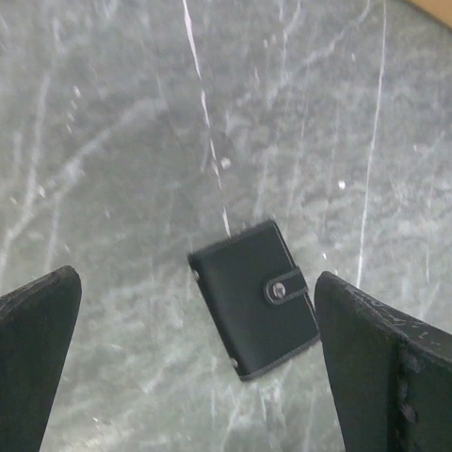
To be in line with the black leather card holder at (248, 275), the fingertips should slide 3.2cm to the right.
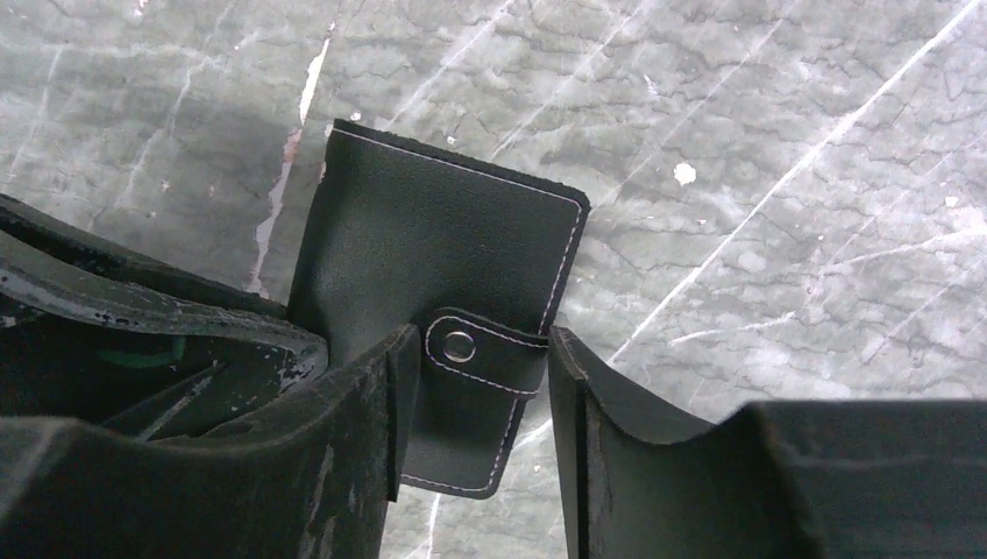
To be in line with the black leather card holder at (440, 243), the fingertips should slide 1.3cm to the left.
